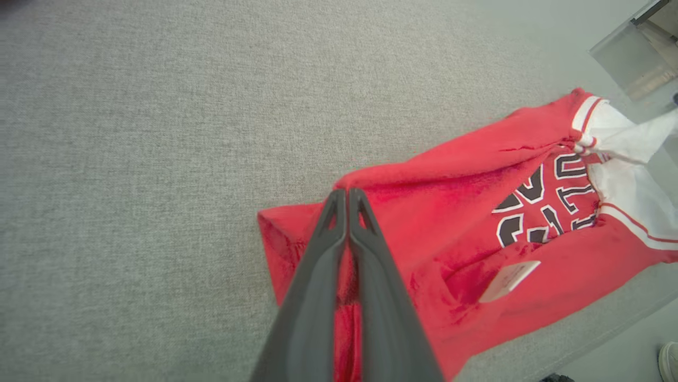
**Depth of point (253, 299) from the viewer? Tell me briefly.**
Measured from the camera, point (253, 299) is 0.130 m away.

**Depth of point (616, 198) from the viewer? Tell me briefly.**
Measured from the camera, point (616, 198) is 0.249 m away.

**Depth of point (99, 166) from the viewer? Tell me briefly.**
Measured from the camera, point (99, 166) is 0.126 m away.

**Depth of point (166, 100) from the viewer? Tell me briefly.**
Measured from the camera, point (166, 100) is 0.150 m away.

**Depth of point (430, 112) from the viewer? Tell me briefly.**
Measured from the camera, point (430, 112) is 0.221 m away.

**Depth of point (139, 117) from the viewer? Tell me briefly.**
Measured from the camera, point (139, 117) is 0.141 m away.

